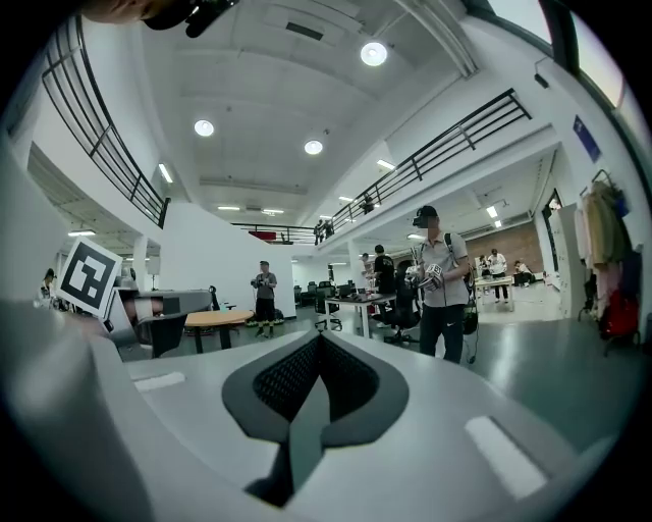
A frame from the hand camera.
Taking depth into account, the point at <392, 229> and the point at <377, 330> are 2.9 m apart.
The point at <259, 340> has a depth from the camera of 2.7 m.
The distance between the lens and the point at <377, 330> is 2.6 m.
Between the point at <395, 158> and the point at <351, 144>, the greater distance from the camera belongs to the point at <351, 144>.
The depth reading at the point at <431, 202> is 2.5 m.
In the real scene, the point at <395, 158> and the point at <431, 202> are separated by 1.7 m, point to point.
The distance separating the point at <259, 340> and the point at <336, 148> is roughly 6.0 m.
